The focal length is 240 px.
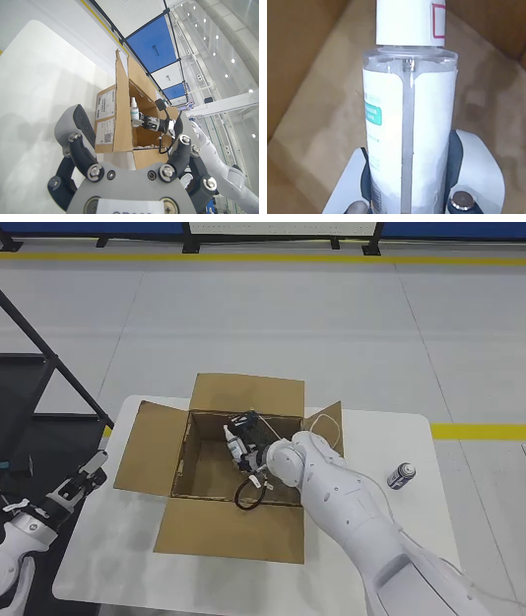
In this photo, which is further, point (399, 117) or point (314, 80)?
point (314, 80)

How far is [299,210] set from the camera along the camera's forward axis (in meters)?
0.222

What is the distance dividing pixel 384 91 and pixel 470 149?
4.0 cm

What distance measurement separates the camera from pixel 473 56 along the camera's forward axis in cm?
18.1

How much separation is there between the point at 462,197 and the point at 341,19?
198 millimetres

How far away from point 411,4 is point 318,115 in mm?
181

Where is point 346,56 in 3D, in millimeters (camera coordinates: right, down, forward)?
(-46, -43, 225)

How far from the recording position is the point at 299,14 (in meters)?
0.181

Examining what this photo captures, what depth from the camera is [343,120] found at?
22.5 cm

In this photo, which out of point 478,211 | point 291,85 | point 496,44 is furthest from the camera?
point 291,85

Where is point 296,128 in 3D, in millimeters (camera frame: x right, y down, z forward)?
(-102, 24, 246)

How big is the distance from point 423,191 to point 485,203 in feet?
0.087

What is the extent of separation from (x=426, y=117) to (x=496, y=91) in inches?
4.37

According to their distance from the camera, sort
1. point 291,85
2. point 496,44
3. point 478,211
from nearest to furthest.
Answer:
point 478,211 < point 496,44 < point 291,85

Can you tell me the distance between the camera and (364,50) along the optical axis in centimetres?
21.8

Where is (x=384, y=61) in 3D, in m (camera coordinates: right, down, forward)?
(-0.004, -0.014, 0.082)

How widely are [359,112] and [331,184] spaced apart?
0.255ft

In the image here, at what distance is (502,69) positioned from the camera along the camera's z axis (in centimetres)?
17.3

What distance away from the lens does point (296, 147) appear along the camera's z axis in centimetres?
24.6

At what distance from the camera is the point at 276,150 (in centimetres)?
25.6

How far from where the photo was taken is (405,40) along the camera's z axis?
0.271ft

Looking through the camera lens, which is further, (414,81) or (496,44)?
(496,44)

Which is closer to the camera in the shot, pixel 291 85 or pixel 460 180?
pixel 460 180
